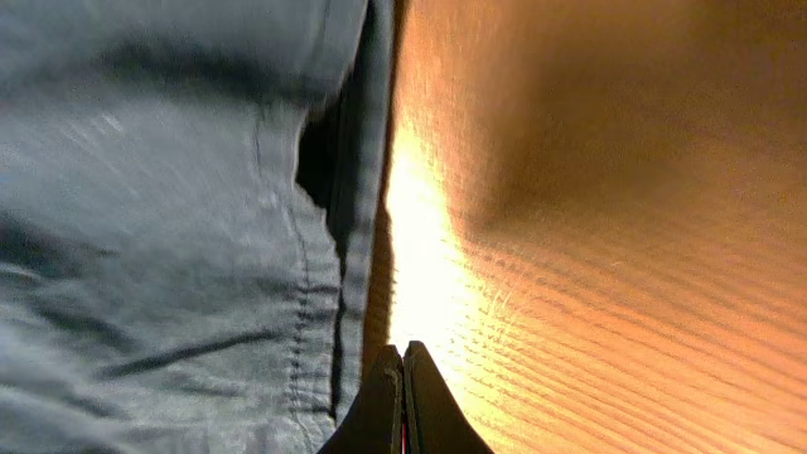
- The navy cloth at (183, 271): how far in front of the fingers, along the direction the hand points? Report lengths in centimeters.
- 5.4 cm
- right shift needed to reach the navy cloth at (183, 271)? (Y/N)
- N
